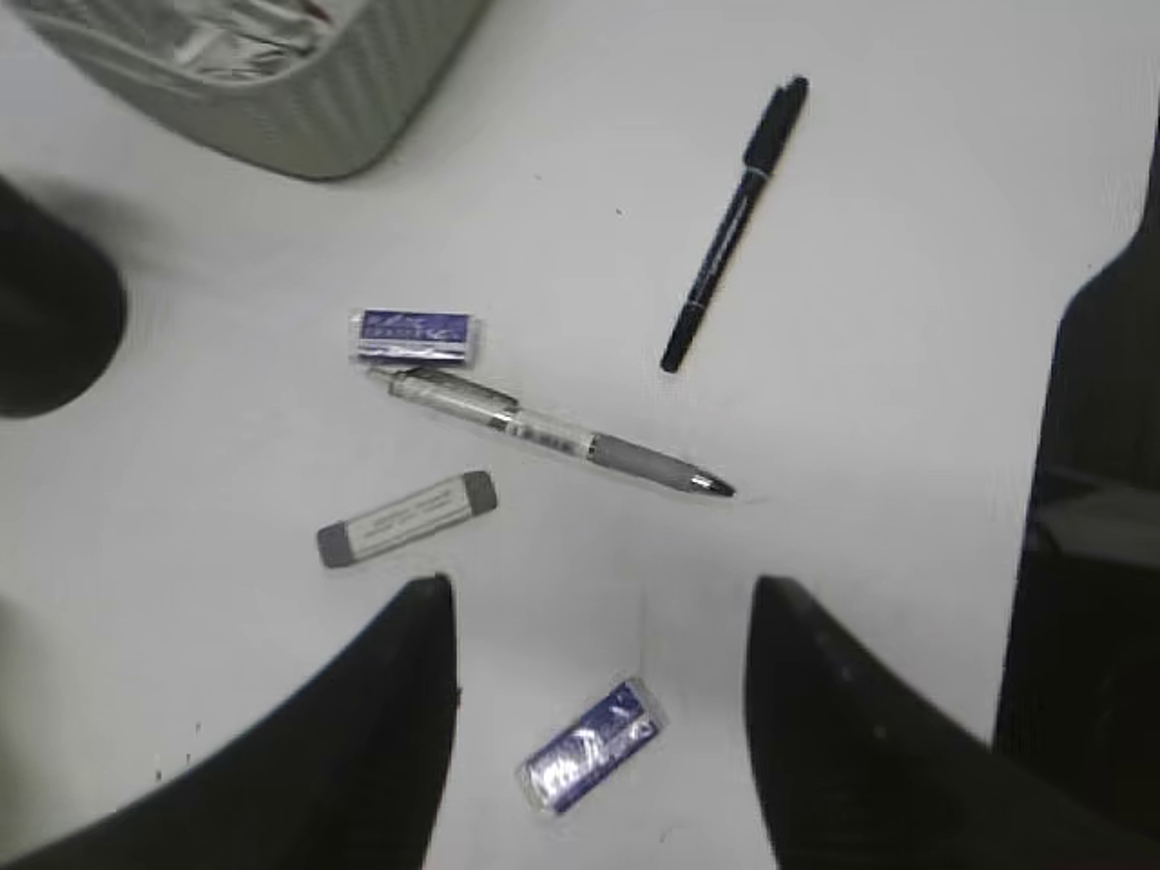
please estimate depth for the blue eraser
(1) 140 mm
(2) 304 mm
2

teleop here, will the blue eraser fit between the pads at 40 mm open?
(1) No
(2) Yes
2

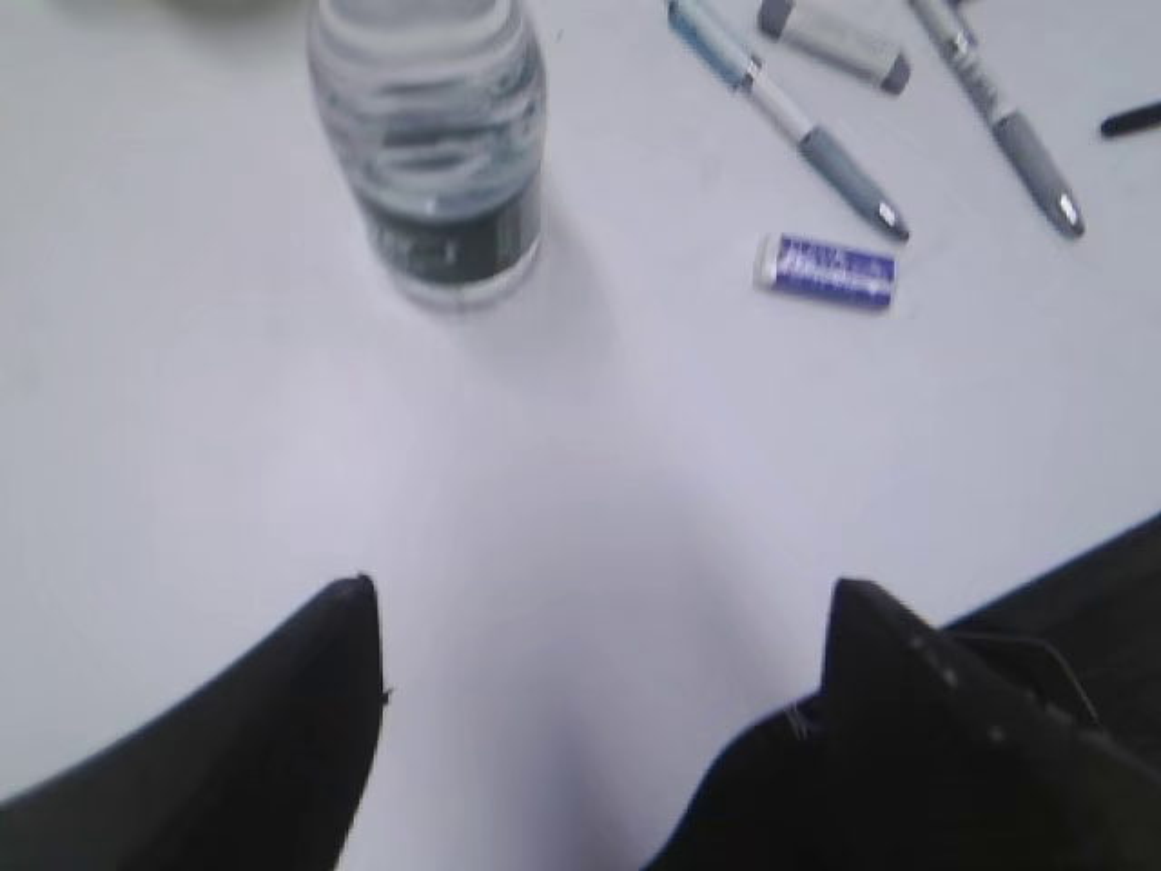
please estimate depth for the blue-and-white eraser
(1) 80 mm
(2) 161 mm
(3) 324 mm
3

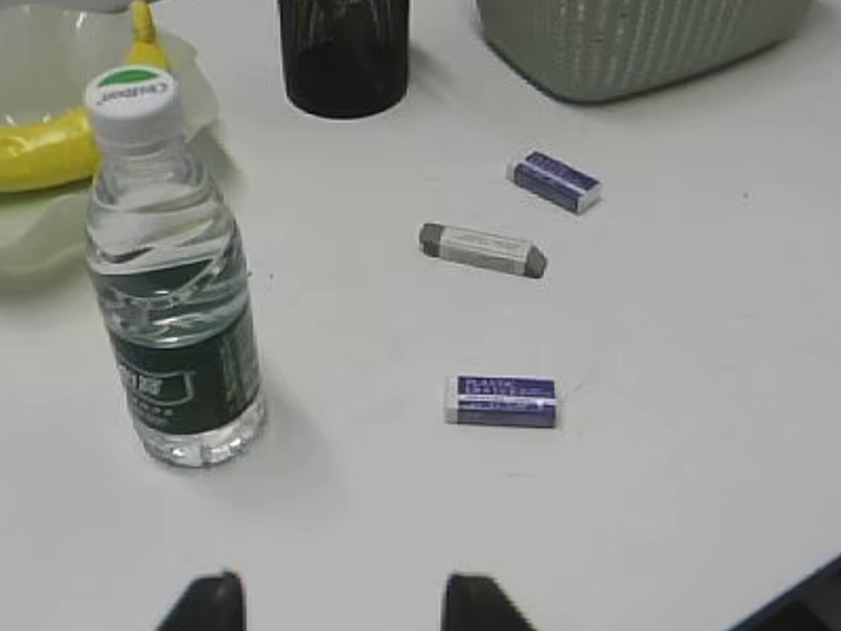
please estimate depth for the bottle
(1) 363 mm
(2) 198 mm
1

